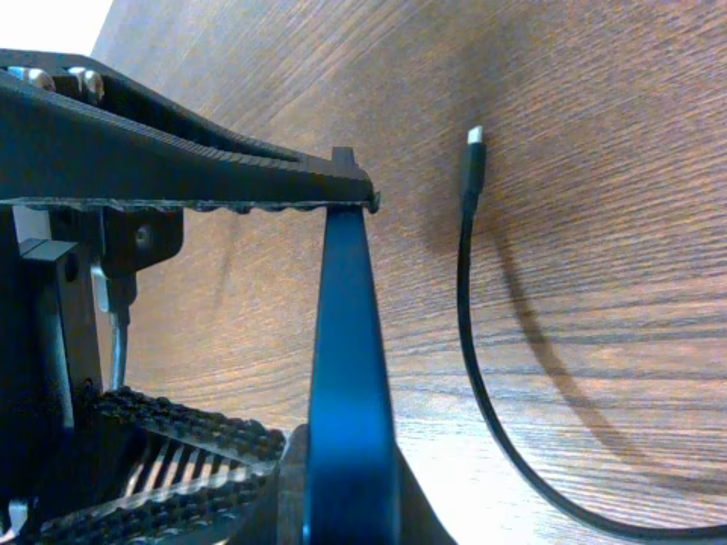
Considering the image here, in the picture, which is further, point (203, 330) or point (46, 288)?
point (203, 330)

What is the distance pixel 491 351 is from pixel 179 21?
1.208 ft

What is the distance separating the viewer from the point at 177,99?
1.316 feet

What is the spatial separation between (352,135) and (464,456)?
0.157 metres

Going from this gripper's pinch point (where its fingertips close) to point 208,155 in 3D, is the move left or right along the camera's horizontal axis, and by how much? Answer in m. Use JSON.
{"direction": "left", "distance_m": 0.025}

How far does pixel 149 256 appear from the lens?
0.185 metres

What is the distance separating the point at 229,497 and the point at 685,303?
13.6 cm

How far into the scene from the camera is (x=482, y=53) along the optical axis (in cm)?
18.7

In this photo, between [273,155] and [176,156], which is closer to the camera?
[176,156]

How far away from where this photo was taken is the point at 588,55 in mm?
158

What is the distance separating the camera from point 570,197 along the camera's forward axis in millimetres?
165

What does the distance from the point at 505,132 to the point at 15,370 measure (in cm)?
16.8

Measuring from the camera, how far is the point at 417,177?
21.5cm

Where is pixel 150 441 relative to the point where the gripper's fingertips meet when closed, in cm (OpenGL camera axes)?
(-6.1, -1.5, -4.8)

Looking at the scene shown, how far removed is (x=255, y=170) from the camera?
0.089 m

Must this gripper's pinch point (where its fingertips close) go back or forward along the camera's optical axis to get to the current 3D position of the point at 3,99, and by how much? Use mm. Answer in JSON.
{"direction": "back", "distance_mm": 27}

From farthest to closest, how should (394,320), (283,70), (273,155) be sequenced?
1. (283,70)
2. (394,320)
3. (273,155)

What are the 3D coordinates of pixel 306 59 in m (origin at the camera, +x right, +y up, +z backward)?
(-0.031, 0.117, -0.269)

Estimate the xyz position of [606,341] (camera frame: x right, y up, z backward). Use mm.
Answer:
(78, -22, -159)

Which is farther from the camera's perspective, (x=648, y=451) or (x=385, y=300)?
(x=385, y=300)

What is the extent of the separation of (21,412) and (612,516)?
0.175 metres

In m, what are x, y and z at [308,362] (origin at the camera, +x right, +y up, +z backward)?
(-0.032, -0.052, -0.282)

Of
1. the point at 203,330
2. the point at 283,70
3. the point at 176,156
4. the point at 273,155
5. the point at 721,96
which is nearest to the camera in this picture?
the point at 176,156

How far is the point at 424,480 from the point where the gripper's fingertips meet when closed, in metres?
0.142

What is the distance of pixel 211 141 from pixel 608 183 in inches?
4.78

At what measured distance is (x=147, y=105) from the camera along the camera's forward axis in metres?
0.107

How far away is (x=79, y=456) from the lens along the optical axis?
13.1 cm
